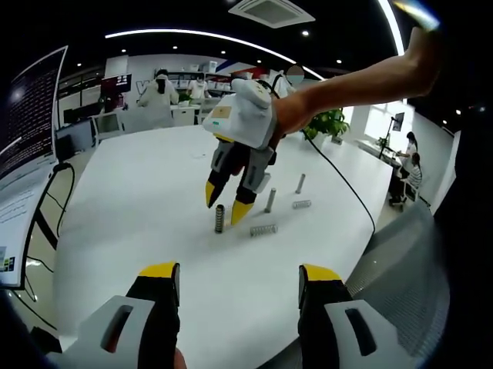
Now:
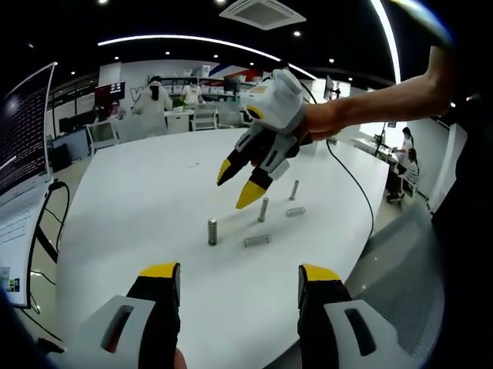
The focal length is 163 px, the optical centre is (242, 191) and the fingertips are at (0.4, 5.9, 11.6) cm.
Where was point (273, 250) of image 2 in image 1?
[278, 241]
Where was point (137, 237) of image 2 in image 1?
[139, 225]
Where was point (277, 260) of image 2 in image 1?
[281, 251]
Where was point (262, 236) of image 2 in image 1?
[268, 225]
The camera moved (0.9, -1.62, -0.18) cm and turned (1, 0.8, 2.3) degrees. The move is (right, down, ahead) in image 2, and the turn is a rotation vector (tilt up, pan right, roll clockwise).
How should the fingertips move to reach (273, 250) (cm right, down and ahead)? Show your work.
In image 1: (278, 241)
Lens distortion: small
Corrected for the turn = (278, 241) rotated by (-1, -0.8, -2.3) degrees = (278, 243)
Disparity in y = 243 - 250 = -7 px, too small to triangulate
Depth by eye ≈ 29.1 cm
Right of the camera ≈ 5.9 cm
Down from the camera ≈ 11.1 cm
Offset = (right, down, depth) - fingertips = (5.9, 11.1, 29.1) - (0.4, 5.9, 11.6) = (5.5, 5.2, 17.5) cm
If I closed now, would that point be between the fingertips? no
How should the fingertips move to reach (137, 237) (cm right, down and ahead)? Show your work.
In image 1: (139, 225)
Lens distortion: too large to triangulate
Depth by eye ≈ 27.0 cm
Right of the camera ≈ -21.1 cm
Down from the camera ≈ 9.3 cm
Offset = (right, down, depth) - fingertips = (-21.1, 9.3, 27.0) - (0.4, 5.9, 11.6) = (-21.5, 3.4, 15.4) cm
If I closed now, would that point be between the fingertips? no
